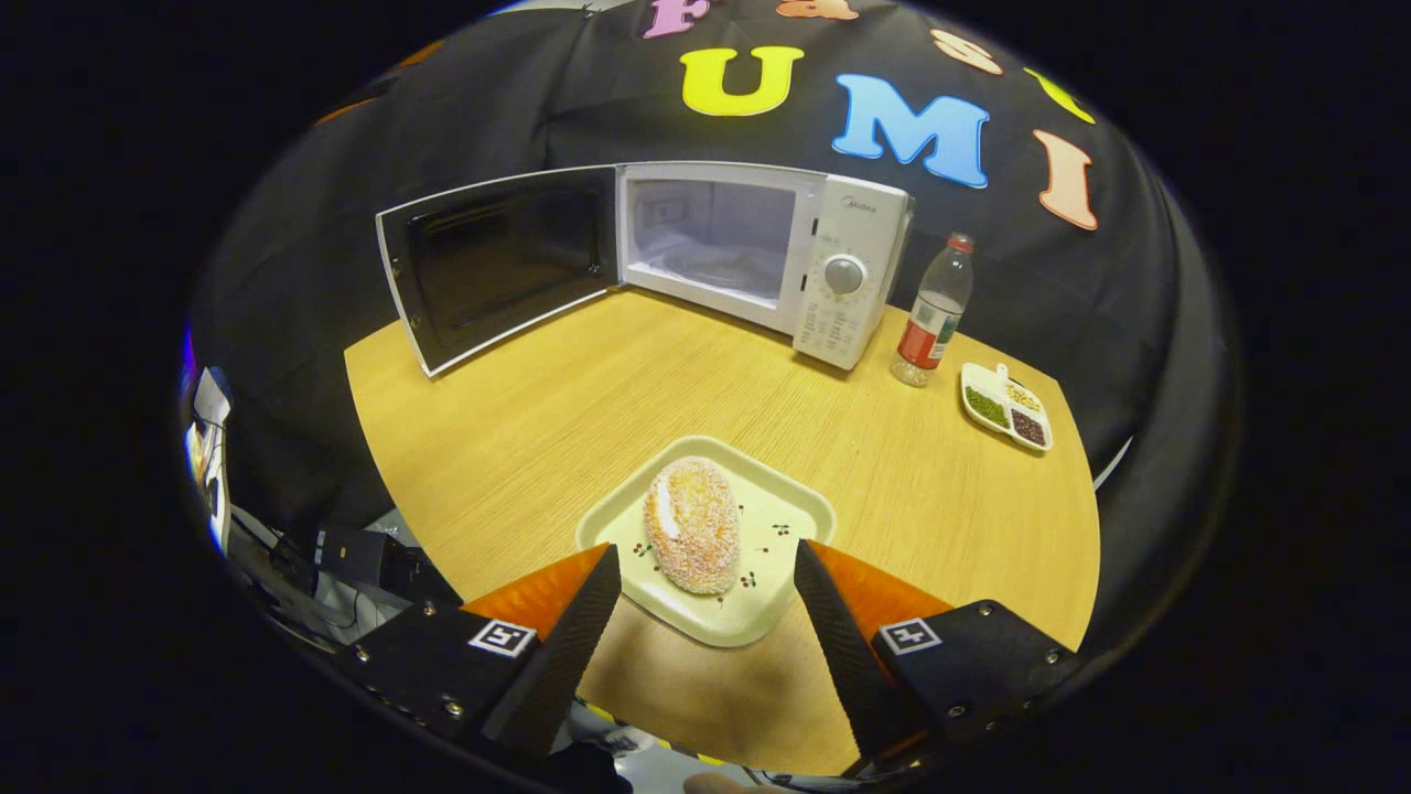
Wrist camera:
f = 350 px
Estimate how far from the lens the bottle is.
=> Maybe 33.8 cm.
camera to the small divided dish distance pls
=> About 34.5 cm.
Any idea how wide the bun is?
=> That'd be about 5.7 cm.
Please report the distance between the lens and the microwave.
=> Roughly 28.6 cm from the viewpoint.
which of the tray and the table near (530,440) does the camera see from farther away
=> That would be the table.
